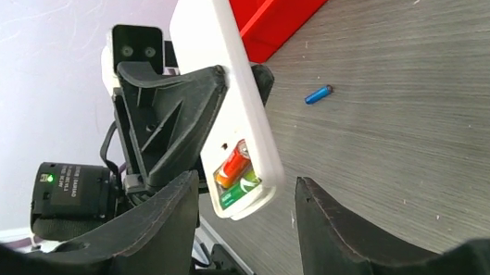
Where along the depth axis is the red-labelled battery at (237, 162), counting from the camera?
Approximately 169mm.

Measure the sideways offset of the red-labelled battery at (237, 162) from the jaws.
4mm to the left.

